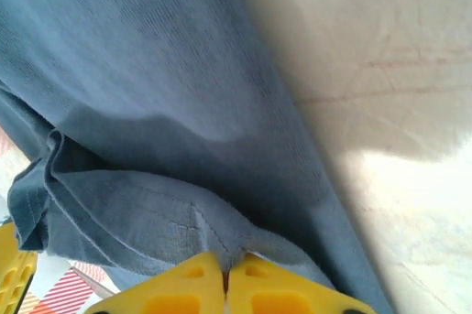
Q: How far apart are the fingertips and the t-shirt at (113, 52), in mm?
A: approx. 66 millimeters
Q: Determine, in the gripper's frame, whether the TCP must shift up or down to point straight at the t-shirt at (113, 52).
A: up
